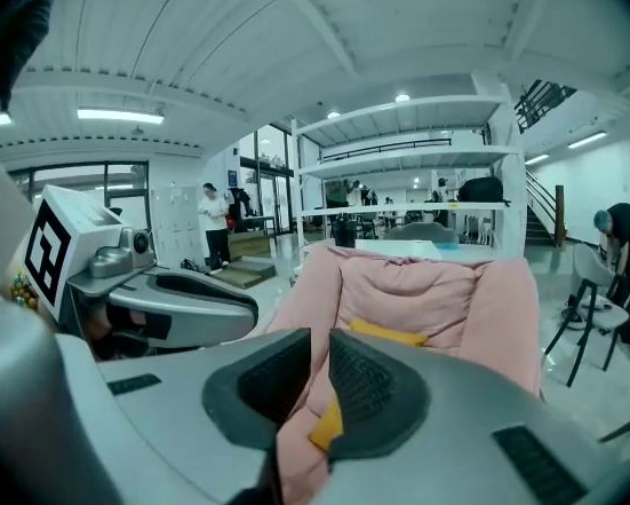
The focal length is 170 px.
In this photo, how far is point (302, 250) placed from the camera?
1.833m

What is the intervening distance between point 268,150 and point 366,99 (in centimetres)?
365.3

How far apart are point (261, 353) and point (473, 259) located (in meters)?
1.665

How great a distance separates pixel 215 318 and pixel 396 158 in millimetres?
1586

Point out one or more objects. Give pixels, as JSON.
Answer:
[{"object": "cushion", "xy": [387, 332]}]

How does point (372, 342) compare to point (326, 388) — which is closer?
point (372, 342)

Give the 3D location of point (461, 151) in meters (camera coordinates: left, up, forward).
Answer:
(-1.082, 0.738, 0.922)

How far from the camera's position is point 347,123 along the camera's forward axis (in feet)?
4.563

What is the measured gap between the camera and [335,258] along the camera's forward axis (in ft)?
1.922

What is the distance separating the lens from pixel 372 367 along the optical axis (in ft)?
0.230

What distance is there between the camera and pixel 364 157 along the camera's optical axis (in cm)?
131.4

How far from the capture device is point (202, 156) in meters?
3.551

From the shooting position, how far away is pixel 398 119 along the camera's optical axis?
128.5 cm

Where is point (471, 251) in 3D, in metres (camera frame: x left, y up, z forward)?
(-1.436, -0.005, 1.257)

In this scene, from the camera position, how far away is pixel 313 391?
44.7 cm

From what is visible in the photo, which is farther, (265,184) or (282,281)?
(265,184)

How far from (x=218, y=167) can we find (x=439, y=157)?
478.2cm

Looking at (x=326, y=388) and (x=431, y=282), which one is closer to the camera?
(x=431, y=282)
